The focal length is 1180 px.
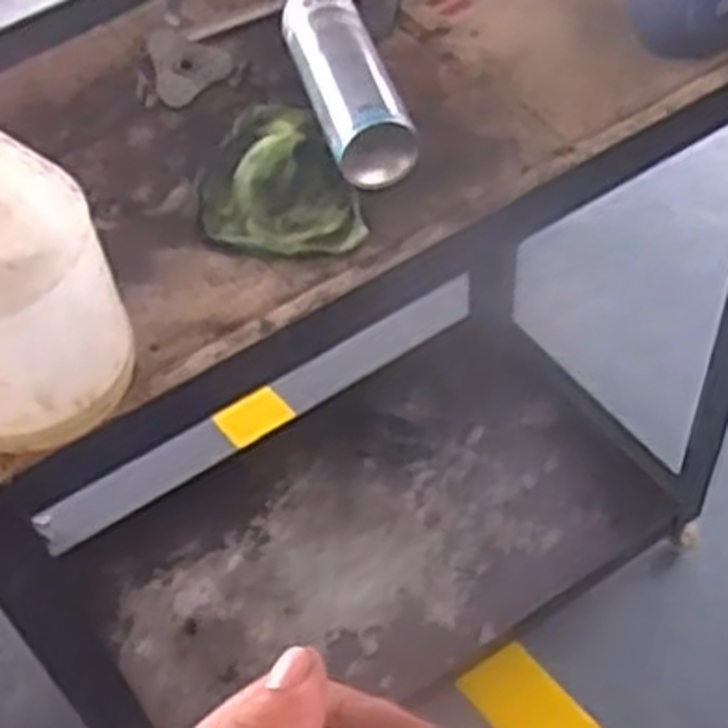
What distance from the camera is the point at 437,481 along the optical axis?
5.385 feet

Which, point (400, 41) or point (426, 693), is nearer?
point (400, 41)

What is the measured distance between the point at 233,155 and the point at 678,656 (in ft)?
3.134

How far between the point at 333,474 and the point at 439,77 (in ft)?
2.465

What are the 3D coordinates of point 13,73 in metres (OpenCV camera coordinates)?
(-0.309, -0.255, 1.061)

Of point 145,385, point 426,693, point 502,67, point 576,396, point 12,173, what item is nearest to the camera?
point 12,173

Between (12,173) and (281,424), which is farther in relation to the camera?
(281,424)

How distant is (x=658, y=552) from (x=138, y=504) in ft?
2.401

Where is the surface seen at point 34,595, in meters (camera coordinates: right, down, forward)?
(-0.423, 0.297, 1.495)

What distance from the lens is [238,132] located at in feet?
3.188

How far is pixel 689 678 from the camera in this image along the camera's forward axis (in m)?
1.529

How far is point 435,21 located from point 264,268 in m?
0.322

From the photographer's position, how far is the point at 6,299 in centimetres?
69.7

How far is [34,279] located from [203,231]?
0.800ft

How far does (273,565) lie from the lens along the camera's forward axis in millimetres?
1595

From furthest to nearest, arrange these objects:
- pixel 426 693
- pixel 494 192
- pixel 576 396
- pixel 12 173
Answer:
pixel 576 396, pixel 426 693, pixel 494 192, pixel 12 173

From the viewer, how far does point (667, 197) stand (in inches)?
72.74

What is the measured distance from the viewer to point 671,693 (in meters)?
1.524

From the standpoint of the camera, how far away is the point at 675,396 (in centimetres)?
185.6

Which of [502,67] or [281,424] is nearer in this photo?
[502,67]

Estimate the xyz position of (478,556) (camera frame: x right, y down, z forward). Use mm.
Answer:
(150, 253, 1541)

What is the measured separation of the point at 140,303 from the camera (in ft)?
2.923

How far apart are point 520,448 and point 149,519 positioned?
52.9 centimetres
